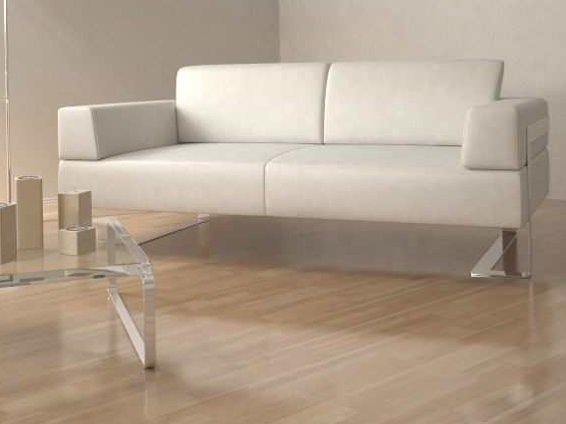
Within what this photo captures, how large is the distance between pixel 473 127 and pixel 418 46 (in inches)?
98.6

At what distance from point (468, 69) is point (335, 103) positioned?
1.86 ft

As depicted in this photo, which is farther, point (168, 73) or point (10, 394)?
point (168, 73)

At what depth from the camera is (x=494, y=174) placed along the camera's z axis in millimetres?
2796

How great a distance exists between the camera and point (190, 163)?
10.5 ft

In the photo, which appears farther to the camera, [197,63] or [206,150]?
[197,63]

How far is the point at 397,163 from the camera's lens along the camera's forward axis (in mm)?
2945

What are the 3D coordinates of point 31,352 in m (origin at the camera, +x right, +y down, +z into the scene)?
(-0.63, 0.35, 2.30)

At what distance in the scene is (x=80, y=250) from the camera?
2.22 m

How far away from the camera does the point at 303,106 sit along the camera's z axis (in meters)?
3.67

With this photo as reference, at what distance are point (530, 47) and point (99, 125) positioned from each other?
2465 mm

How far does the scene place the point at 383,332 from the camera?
7.85 feet

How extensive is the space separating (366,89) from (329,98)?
0.53 feet

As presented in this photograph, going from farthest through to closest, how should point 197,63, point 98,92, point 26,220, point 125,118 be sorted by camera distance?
point 197,63 → point 98,92 → point 125,118 → point 26,220

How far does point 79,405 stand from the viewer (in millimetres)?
1938

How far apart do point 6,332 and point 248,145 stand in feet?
4.54

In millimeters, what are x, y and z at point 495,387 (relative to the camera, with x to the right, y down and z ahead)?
(465, 377, 1979)

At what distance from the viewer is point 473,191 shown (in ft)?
9.27

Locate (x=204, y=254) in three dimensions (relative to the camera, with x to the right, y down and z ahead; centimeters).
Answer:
(-30, 16, 345)

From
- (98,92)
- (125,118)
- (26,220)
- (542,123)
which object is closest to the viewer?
(26,220)

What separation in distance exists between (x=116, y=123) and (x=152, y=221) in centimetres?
86

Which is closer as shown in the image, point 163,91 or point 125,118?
point 125,118

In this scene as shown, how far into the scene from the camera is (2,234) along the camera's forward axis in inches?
83.8
